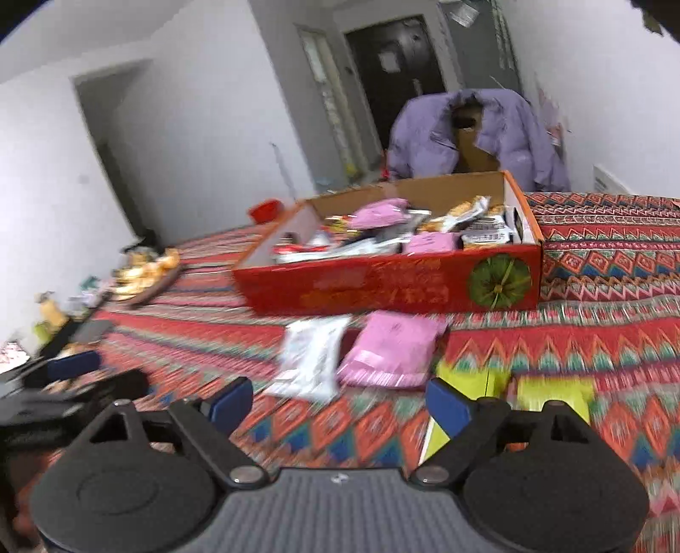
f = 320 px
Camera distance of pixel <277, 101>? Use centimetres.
227.9 cm
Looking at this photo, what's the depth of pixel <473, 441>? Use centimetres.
6.7 cm
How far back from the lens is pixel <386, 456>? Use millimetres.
194 mm
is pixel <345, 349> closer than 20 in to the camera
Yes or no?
yes
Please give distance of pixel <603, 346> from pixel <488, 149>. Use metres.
0.929 m
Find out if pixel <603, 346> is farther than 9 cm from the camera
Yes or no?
yes
